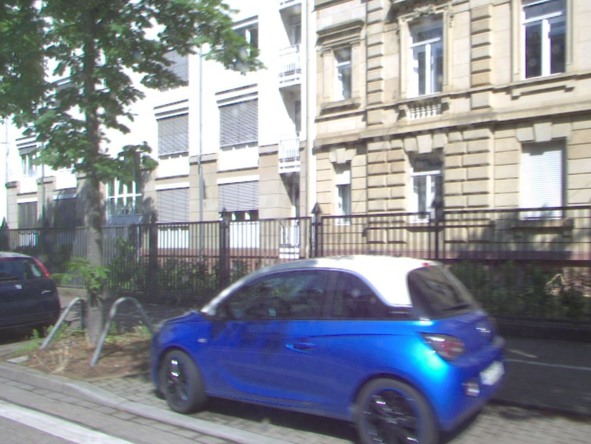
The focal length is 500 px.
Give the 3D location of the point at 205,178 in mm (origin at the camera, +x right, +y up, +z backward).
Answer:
(-3590, 1653, -20575)

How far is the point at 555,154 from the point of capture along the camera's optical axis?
12746mm

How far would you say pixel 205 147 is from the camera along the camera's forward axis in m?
20.5

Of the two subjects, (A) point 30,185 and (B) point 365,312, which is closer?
(B) point 365,312

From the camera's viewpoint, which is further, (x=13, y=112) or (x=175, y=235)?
(x=175, y=235)

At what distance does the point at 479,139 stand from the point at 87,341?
11012 mm

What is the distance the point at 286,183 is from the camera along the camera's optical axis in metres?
18.5

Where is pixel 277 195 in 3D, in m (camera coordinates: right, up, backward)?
(-0.60, 0.89, -18.21)

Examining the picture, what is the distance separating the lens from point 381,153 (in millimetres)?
15530

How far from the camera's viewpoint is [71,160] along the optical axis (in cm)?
714

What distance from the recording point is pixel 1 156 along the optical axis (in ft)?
122

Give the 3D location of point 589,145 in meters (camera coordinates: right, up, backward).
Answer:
(7.43, 1.87, -12.08)

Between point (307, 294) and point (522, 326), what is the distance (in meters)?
3.79

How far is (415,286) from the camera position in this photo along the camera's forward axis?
3866 millimetres

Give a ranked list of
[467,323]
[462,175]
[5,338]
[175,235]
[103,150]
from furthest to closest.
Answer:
[462,175], [175,235], [5,338], [103,150], [467,323]

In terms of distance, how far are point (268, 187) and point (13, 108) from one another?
39.4ft

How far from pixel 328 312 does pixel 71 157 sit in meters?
4.76

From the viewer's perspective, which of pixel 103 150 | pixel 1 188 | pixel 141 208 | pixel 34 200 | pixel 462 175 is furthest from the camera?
pixel 1 188

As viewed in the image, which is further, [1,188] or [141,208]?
[1,188]

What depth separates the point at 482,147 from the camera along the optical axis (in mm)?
13577

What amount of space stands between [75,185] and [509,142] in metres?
21.6

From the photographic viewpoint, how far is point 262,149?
18638 millimetres

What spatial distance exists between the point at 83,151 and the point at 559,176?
37.0ft
